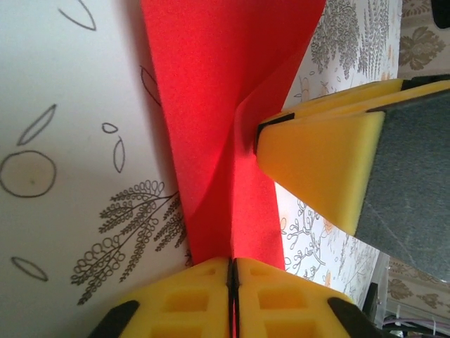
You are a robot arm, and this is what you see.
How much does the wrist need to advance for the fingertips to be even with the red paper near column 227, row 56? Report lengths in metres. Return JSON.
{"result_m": 0.028}

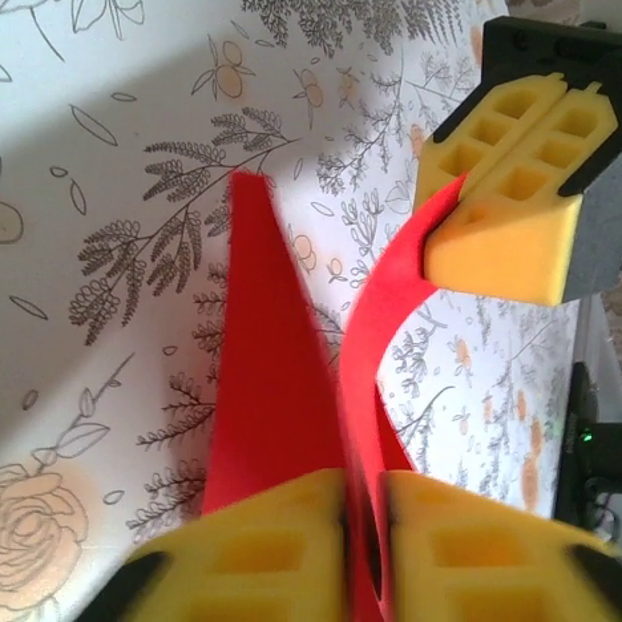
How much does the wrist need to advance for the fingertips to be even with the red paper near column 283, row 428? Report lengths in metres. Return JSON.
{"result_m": 0.053}

